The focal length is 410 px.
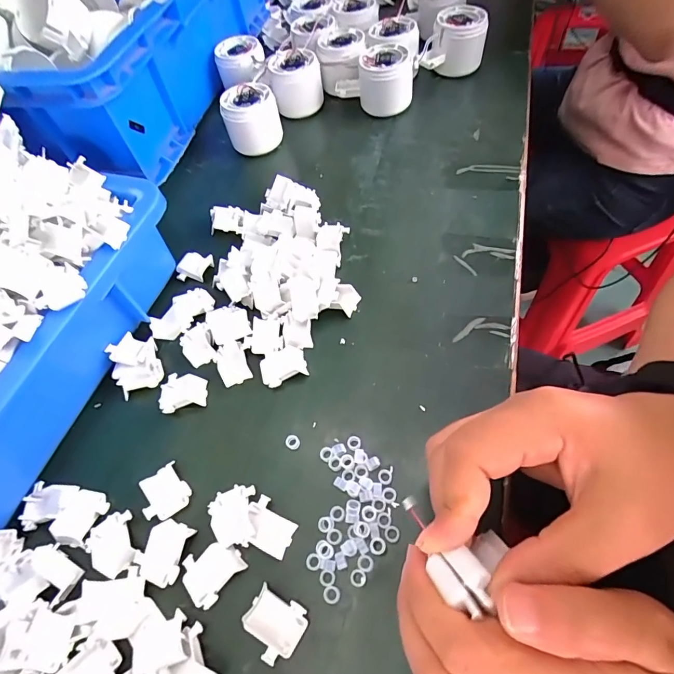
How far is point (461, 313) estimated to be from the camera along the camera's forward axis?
1.046 feet

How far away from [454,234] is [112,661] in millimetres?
377

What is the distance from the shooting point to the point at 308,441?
0.28m

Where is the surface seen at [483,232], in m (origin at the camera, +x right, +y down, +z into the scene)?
(0.127, -0.090, 0.356)

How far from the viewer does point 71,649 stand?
0.23 m

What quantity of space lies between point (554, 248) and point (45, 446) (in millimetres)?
769

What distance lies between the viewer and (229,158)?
45.8 centimetres

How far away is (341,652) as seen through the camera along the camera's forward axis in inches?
8.64

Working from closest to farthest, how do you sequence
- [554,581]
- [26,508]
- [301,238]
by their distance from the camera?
[554,581] → [26,508] → [301,238]

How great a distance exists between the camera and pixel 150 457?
0.29 m

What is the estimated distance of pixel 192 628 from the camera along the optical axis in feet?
0.75

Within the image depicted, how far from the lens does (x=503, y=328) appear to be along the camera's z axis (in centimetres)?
30.5

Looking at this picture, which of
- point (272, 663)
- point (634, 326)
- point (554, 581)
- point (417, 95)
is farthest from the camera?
point (634, 326)

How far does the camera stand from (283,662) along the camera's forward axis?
217 millimetres

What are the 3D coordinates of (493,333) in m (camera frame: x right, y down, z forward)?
(0.117, -0.003, 0.306)

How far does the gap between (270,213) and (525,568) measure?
1.092 feet

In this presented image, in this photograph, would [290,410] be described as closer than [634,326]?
Yes

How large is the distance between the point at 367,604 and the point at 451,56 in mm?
538

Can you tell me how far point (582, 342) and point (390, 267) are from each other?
0.79 metres

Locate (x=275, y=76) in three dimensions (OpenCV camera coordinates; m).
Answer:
(-0.067, -0.286, 0.450)

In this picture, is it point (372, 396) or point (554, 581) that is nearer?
point (554, 581)

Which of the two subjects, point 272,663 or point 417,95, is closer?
point 272,663

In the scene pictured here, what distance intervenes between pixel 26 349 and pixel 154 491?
118mm
